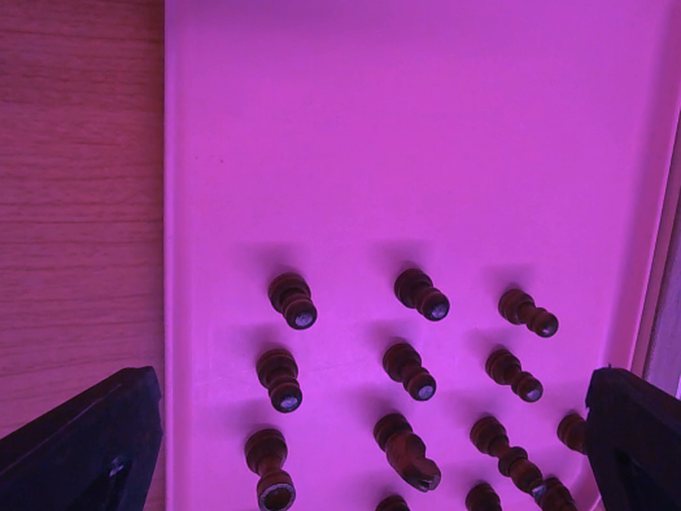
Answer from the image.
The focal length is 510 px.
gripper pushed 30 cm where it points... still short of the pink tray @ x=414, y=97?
no
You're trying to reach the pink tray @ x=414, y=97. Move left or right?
right
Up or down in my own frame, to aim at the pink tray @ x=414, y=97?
up
